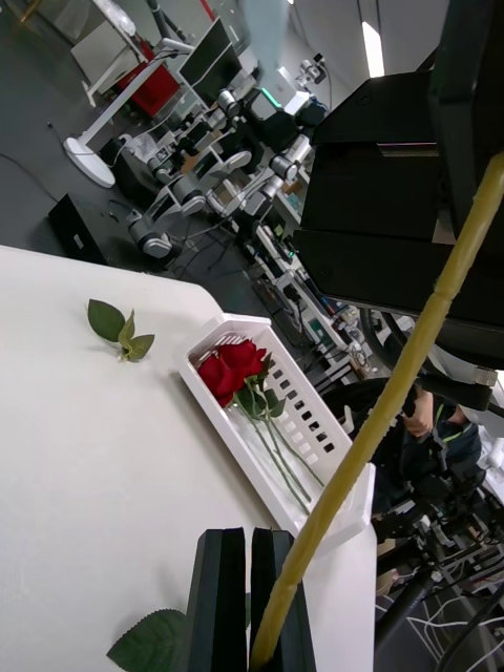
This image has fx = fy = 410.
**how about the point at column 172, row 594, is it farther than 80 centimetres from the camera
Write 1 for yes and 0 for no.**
0

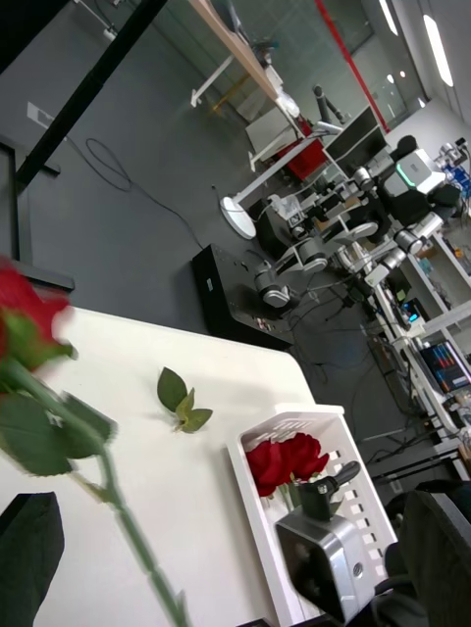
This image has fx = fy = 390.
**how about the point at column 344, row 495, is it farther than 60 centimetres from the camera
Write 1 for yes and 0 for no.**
1

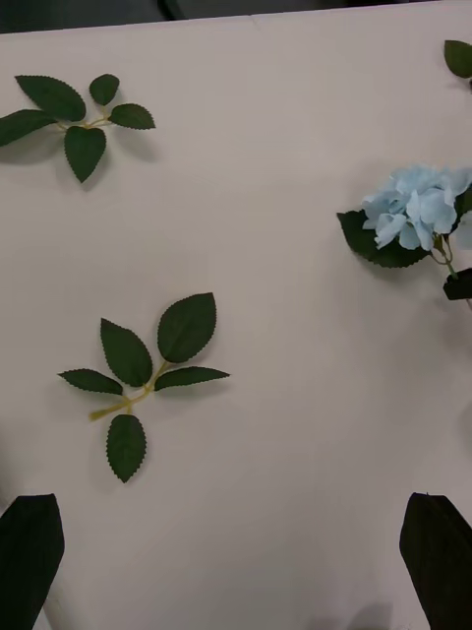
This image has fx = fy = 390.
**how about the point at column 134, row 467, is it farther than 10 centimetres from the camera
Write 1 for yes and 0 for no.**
1

